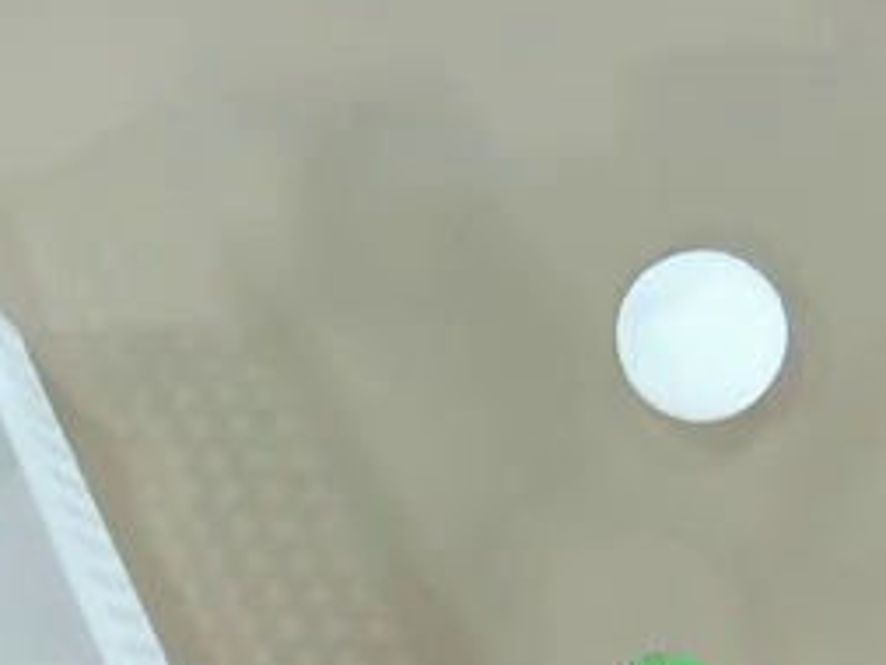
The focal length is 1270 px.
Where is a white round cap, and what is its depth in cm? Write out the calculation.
Location: (702, 316)
Edges: (641, 275), (760, 394)
Apparent size = √((760 - 641)² + (394 - 275)²) = 168 px
Real size ≈ 5.3 cm
Depth = focal length · real size / apparent size = 1270 · 5.3 / 168 = 40.1 cm
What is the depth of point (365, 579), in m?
0.39
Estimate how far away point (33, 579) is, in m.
0.41
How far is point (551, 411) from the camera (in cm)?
39.5
